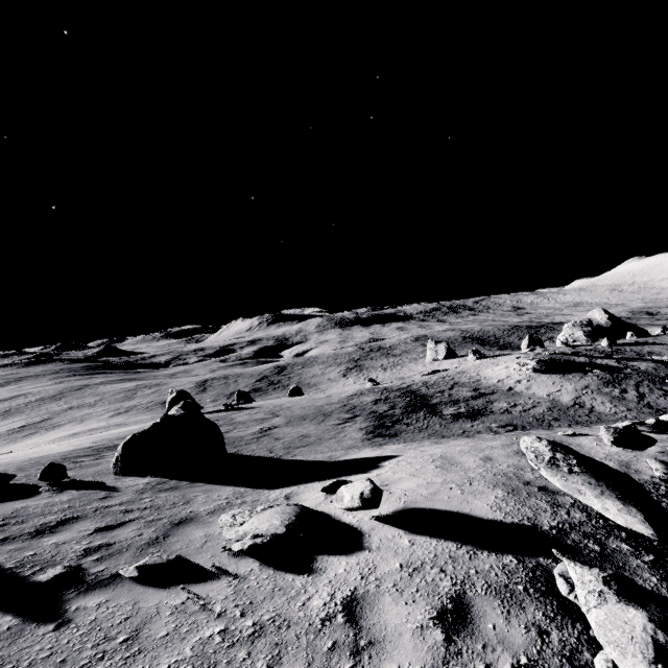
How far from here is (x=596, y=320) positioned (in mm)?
62594

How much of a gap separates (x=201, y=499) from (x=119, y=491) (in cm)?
231

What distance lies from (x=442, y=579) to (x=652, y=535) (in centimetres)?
246

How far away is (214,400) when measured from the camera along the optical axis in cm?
5972

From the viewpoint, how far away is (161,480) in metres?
9.04

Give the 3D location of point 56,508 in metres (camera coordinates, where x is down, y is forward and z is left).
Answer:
(3.58, 6.84, 5.67)

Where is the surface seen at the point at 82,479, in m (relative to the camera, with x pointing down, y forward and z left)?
(4.29, 9.84, 7.39)

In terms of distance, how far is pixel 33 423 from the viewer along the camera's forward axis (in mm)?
59500

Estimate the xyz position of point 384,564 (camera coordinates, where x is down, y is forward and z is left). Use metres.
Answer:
(2.97, 4.31, -0.65)

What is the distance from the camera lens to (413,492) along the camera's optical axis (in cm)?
661

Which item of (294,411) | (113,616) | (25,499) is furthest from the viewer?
(294,411)

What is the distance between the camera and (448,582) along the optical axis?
12.5ft

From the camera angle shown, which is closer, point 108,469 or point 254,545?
point 254,545

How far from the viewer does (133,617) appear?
357 cm

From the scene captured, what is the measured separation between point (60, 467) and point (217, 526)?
6.27 metres

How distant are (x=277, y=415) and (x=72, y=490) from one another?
1301 cm

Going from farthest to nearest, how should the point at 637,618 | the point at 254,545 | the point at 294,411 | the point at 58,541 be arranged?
the point at 294,411
the point at 58,541
the point at 254,545
the point at 637,618

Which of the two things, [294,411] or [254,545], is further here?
[294,411]

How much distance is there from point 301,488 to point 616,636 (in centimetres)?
643

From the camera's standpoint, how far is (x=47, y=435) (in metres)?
47.4

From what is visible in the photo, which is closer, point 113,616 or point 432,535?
point 113,616

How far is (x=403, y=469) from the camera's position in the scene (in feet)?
26.7

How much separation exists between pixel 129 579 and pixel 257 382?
69701mm
